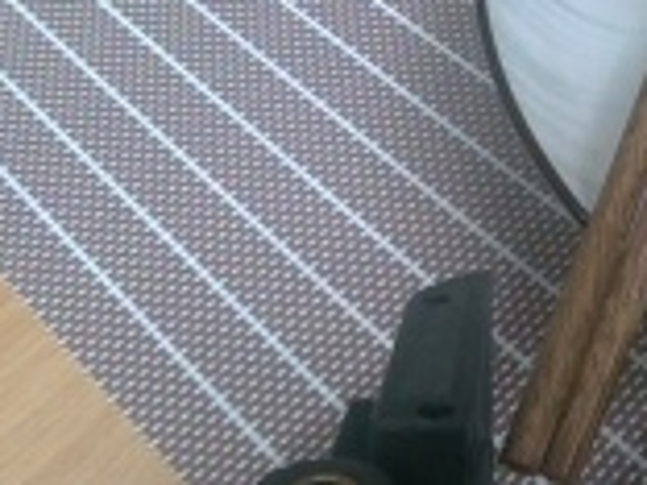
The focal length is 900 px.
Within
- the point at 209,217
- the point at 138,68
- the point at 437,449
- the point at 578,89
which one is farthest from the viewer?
the point at 138,68

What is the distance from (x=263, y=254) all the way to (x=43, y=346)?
39 mm

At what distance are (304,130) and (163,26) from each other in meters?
0.04

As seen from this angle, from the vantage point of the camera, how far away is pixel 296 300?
0.15 m

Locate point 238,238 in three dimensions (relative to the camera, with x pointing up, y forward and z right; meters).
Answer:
(0.000, 0.164, -0.014)

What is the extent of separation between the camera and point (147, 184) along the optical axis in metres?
0.17

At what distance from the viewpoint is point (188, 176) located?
17.4 cm

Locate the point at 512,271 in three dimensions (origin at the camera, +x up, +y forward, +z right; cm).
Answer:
(-0.5, 14.8, 3.2)

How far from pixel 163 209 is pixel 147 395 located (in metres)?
0.04

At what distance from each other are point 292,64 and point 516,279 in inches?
2.60

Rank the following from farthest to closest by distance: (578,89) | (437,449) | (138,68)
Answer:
1. (138,68)
2. (578,89)
3. (437,449)

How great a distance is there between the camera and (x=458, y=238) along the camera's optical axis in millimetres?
154

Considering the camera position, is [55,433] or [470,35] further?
[470,35]

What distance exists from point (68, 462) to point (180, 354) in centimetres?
2.4

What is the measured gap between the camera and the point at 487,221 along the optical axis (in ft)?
0.51

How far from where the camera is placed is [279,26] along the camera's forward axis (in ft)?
0.62

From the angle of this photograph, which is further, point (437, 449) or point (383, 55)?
point (383, 55)

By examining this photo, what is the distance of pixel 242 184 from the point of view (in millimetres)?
170

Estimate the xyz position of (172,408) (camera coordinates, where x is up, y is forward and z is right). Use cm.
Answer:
(-2.7, 14.9, -2.3)

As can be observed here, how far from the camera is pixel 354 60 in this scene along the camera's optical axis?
18.0 centimetres

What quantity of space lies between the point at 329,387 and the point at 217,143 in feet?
0.18

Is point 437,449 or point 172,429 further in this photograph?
point 172,429

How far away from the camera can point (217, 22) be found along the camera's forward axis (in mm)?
193
